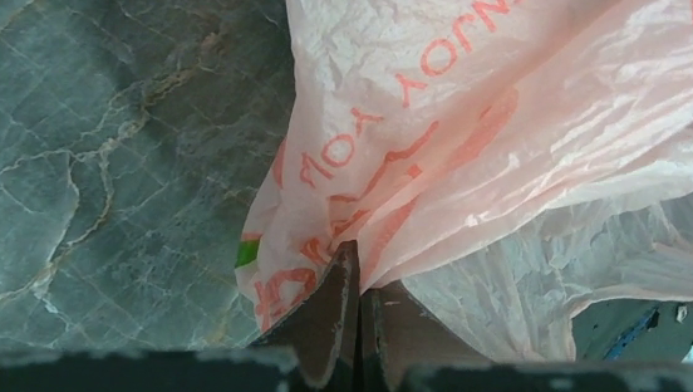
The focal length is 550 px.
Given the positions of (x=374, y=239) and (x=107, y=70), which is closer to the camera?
(x=374, y=239)

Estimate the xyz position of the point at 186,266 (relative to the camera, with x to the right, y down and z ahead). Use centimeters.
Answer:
(-5.0, 2.2, 17.2)

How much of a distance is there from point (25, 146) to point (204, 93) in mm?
49

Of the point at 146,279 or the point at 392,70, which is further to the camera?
the point at 146,279

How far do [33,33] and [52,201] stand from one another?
0.04 m

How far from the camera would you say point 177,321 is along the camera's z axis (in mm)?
173

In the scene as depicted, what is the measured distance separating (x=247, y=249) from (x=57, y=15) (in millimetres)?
83

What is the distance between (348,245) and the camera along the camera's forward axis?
0.13 metres

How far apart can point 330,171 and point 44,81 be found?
0.08m

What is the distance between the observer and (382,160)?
0.14m

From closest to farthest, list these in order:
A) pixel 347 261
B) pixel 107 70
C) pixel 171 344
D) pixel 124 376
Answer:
pixel 124 376
pixel 347 261
pixel 107 70
pixel 171 344

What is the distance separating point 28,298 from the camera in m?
0.15

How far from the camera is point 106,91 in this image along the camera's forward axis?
153 millimetres

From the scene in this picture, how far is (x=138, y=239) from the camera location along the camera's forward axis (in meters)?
0.16

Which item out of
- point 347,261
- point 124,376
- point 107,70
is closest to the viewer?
point 124,376

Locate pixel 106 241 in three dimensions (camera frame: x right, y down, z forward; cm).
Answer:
(-6.9, 1.3, 16.0)

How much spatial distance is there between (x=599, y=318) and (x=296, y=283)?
19.0 centimetres

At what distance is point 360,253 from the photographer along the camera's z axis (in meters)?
0.13

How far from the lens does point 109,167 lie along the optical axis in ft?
0.52

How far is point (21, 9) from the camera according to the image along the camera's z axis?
14.1 cm

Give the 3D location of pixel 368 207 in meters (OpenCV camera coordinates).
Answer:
(0.006, 0.003, 0.137)

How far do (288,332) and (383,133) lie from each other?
6.5 cm

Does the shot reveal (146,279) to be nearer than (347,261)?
No
